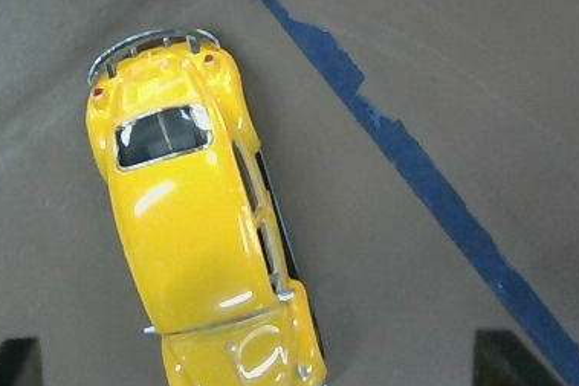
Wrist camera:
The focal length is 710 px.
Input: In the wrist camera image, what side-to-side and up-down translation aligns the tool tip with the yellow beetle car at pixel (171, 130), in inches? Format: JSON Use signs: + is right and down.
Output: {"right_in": -0.8, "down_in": -1.7}
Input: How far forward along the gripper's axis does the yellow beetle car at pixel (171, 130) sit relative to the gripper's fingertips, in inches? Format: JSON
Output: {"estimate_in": 1.5}
